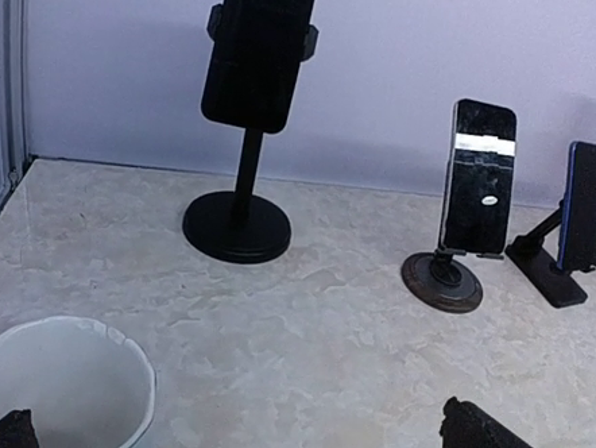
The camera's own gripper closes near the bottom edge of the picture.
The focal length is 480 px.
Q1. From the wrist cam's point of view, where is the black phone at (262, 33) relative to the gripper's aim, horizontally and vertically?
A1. Right by 2.2 centimeters, up by 5.0 centimeters.

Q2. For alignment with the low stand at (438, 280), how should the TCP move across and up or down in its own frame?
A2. Right by 20.8 centimeters, down by 18.2 centimeters.

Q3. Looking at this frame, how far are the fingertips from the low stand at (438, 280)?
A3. 41.5 centimeters.

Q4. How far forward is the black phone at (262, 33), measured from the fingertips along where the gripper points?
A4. 31.8 centimeters.

